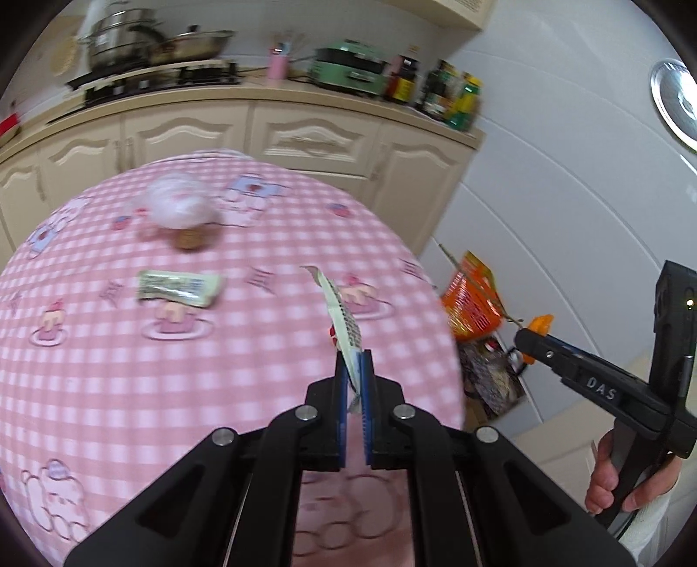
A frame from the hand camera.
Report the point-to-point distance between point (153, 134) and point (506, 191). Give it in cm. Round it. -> 115 centimeters
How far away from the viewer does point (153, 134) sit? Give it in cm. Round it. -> 51 centimeters
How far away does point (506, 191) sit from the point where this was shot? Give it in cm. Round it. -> 78 centimeters
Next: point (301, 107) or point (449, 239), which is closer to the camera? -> Point (301, 107)
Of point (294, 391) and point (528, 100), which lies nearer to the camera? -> Point (294, 391)
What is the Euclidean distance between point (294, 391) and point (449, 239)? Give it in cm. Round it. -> 107 centimeters
